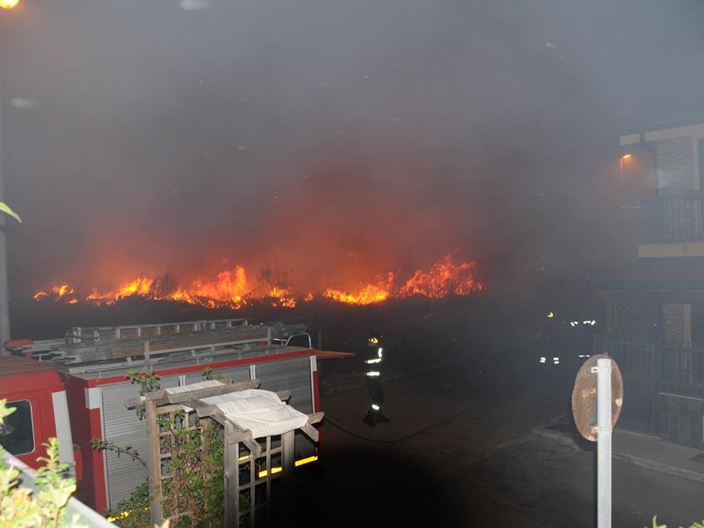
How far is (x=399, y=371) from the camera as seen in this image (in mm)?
16307

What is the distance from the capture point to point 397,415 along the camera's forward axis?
1192cm

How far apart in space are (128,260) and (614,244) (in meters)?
22.2

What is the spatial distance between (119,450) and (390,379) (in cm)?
1078

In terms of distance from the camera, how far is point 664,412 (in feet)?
32.1

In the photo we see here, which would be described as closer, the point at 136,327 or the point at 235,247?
the point at 136,327

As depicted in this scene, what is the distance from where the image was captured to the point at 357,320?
2042cm

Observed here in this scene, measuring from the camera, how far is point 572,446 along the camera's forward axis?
9688 millimetres

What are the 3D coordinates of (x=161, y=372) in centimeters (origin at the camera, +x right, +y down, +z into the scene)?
(-241, 137, 636)

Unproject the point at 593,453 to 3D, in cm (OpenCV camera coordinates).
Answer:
(448, 353, 922)

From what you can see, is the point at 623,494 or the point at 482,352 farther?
the point at 482,352

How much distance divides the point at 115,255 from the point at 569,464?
18.1 metres

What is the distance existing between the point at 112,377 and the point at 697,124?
1208cm

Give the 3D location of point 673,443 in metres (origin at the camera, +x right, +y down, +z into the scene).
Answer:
(6.20, 3.47, 9.55)

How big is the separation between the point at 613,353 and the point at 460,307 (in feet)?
42.0

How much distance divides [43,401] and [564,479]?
7.69 meters

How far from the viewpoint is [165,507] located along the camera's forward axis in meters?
5.56

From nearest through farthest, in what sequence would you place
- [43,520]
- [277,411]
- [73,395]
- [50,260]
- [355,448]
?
[43,520] < [277,411] < [73,395] < [355,448] < [50,260]

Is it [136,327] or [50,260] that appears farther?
[50,260]

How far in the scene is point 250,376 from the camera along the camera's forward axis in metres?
7.18

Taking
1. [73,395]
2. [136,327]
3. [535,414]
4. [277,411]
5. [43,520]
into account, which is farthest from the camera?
[535,414]

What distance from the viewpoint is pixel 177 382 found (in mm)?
6541

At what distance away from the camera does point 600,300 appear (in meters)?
11.5
